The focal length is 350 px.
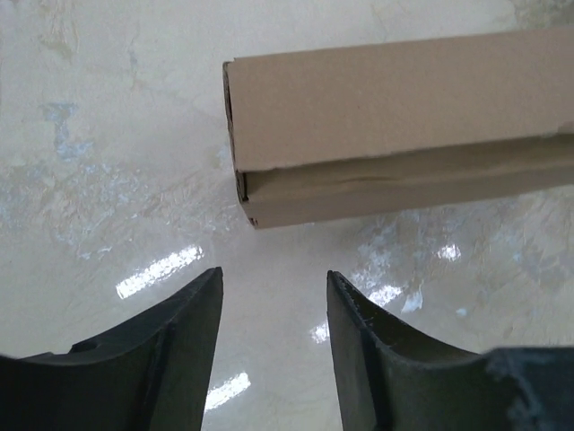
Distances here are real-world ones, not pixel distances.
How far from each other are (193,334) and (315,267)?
225 millimetres

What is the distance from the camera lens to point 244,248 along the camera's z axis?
316mm

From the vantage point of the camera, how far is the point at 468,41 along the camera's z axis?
0.148 meters

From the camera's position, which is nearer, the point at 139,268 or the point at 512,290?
the point at 139,268

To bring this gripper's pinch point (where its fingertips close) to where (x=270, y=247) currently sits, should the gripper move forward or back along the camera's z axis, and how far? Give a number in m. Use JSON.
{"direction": "forward", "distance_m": 0.169}

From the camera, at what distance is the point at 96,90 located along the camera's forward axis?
0.318m

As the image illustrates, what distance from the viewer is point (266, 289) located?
0.314 metres

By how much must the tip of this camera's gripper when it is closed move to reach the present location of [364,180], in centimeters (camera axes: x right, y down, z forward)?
(3.8, -4.0, -0.2)

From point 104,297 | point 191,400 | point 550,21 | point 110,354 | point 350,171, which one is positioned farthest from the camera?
point 550,21

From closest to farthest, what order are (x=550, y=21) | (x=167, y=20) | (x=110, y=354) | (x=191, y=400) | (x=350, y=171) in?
(x=110, y=354) < (x=191, y=400) < (x=350, y=171) < (x=167, y=20) < (x=550, y=21)

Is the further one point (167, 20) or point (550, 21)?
point (550, 21)

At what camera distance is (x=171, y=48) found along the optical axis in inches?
12.86

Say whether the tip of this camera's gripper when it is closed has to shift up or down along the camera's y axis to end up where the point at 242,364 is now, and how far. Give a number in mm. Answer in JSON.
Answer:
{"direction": "down", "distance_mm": 104}

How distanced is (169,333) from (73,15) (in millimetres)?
368

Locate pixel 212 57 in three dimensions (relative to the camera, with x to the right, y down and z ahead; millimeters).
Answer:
(-76, -152, 329)

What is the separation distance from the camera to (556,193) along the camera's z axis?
1.121 feet

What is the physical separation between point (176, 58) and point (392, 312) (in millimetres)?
310

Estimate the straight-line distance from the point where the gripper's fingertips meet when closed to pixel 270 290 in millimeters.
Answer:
171

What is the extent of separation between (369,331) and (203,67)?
12.38 inches

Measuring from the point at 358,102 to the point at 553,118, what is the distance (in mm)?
79

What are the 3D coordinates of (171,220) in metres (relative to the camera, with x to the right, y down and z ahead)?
(-0.108, 0.002, 0.313)

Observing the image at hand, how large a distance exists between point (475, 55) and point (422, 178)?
0.056m

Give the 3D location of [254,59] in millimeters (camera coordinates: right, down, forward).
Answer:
(-16, -65, 143)

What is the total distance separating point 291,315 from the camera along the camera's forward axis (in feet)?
1.029

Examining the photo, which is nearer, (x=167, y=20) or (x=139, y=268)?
(x=139, y=268)

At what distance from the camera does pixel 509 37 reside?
149 mm

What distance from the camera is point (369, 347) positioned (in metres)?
0.072
